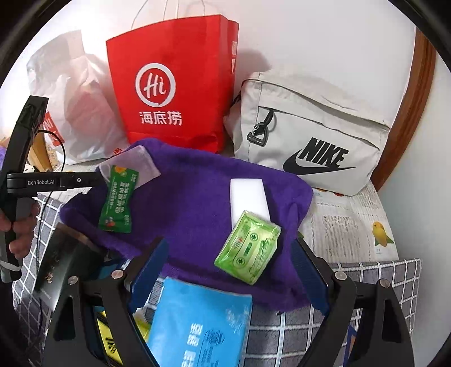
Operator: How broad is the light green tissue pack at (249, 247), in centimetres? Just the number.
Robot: 5.5
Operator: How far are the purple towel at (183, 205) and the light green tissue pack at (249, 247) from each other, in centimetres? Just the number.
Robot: 13.0
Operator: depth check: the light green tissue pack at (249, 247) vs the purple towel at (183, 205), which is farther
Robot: purple towel
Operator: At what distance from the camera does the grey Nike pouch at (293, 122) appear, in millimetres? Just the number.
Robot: 252
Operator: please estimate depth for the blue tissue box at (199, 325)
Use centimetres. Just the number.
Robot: 11.8
